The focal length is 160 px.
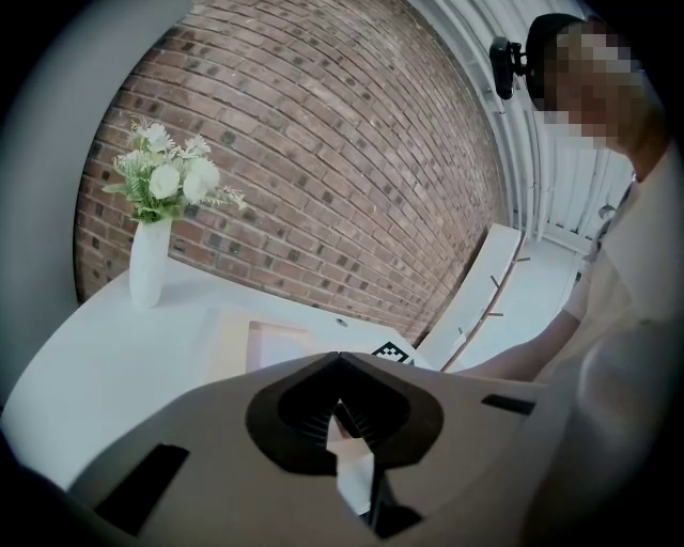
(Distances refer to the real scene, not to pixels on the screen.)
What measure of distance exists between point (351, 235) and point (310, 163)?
0.980 feet

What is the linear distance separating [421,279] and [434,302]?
0.39 meters

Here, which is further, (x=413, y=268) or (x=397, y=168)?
(x=413, y=268)

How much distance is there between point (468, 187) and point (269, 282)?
1315mm

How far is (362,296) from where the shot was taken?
31.43 inches

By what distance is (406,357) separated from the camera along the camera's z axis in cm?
25.3

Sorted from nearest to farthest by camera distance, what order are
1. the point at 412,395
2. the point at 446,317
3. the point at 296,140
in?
1. the point at 412,395
2. the point at 296,140
3. the point at 446,317

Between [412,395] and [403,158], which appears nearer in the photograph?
[412,395]

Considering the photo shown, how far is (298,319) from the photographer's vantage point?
52.4 centimetres

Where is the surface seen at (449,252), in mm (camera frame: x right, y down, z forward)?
(768, -152, 1007)

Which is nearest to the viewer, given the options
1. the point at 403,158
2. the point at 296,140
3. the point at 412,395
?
the point at 412,395

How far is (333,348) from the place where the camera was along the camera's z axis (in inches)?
18.71

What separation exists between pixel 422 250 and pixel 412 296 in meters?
0.32

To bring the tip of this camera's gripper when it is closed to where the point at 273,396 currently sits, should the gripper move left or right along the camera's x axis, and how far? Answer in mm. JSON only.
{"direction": "left", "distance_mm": 36}

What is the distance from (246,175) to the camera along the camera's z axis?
0.39 m

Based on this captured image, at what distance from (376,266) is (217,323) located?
25.81 inches

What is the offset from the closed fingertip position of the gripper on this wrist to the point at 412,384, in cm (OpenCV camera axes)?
(2.5, -0.3, -4.8)

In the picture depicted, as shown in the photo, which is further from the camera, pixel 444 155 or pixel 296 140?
pixel 444 155

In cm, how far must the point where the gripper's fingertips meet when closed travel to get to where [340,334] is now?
49.9

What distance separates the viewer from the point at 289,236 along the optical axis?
1.727ft

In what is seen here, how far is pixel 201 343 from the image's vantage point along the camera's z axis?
0.784 feet

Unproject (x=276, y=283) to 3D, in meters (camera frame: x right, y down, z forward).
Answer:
(-0.238, 0.035, 0.574)

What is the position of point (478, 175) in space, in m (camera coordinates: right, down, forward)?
(1.003, -0.718, 0.851)

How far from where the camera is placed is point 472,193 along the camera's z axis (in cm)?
89.2

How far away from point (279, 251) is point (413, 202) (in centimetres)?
63.4

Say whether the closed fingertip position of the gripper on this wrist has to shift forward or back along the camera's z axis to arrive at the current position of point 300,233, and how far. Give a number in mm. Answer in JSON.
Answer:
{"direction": "forward", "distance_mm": 430}

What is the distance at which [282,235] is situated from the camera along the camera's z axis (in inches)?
20.28
